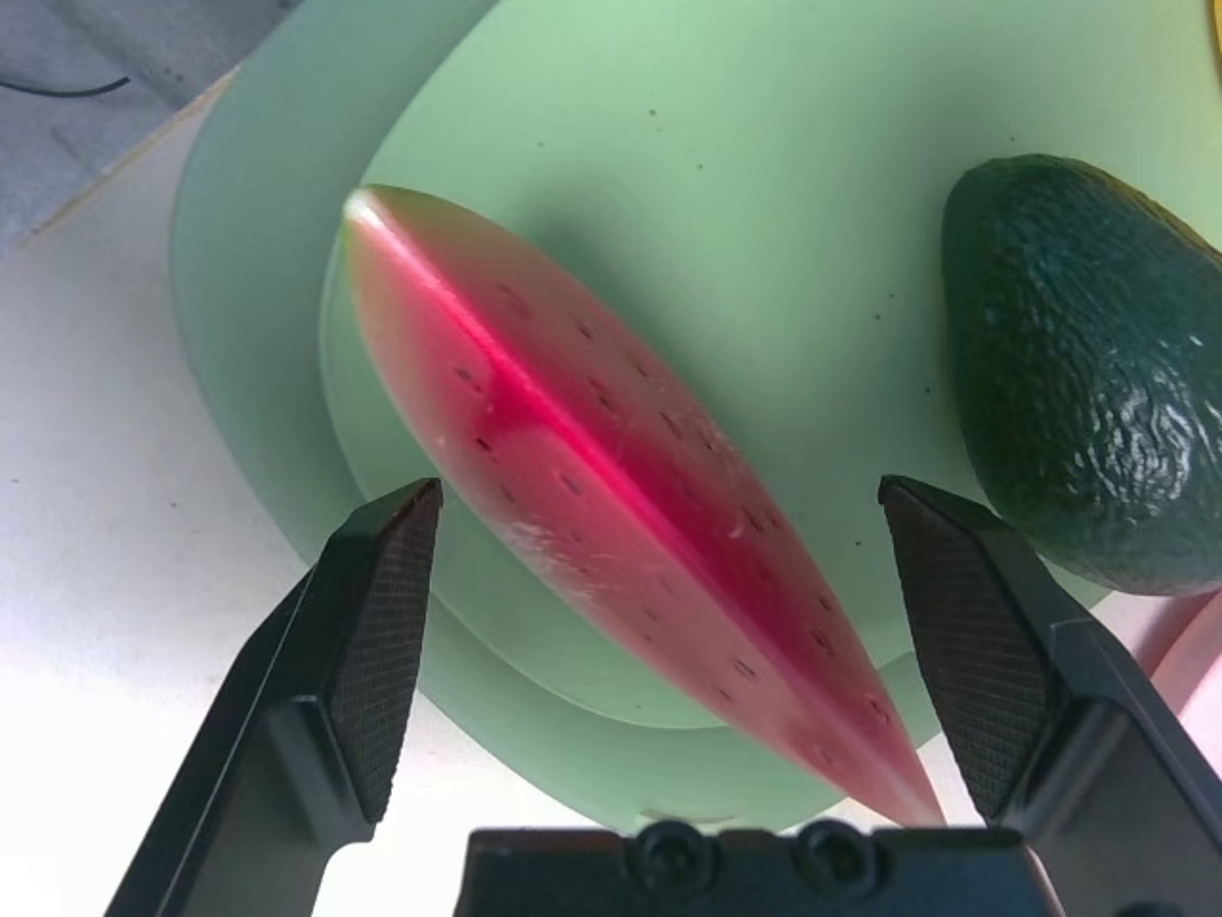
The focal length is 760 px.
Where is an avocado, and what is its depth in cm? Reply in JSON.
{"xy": [1083, 297], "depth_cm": 14.3}
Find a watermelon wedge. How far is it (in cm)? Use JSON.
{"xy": [579, 447], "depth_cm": 9.9}
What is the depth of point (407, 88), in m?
0.139
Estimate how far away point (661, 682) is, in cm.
17.6
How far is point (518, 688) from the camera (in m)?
0.177
